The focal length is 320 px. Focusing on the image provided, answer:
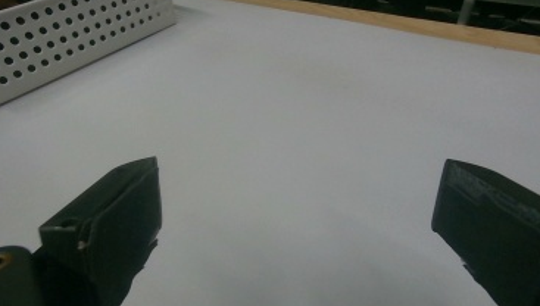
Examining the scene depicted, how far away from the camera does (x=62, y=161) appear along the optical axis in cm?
26.8

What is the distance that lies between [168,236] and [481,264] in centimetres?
17.6

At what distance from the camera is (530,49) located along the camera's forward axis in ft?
1.234

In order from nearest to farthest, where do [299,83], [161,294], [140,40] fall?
[161,294], [299,83], [140,40]

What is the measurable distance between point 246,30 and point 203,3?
153mm

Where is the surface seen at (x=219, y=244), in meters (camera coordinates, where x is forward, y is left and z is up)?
(0.197, 0.031, -0.057)

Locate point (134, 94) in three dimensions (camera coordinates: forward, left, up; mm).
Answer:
(337, 144, 62)

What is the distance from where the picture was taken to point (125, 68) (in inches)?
15.14

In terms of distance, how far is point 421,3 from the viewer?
153.3 cm

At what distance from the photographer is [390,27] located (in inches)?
17.84

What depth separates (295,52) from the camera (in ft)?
1.240

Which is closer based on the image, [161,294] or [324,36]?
[161,294]

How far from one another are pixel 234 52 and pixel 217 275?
28.6 centimetres

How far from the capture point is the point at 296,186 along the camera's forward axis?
226 mm

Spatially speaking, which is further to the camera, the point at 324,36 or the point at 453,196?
the point at 324,36

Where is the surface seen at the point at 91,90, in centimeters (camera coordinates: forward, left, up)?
(35.1, 19.8, 6.9)

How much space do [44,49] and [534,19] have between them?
2.201 metres

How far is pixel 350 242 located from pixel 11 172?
0.908ft

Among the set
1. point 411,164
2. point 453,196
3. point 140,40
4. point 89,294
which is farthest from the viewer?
point 140,40

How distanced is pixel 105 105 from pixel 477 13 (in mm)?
2099

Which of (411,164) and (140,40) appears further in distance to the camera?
(140,40)

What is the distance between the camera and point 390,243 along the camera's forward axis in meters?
0.188

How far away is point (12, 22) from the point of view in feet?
1.049
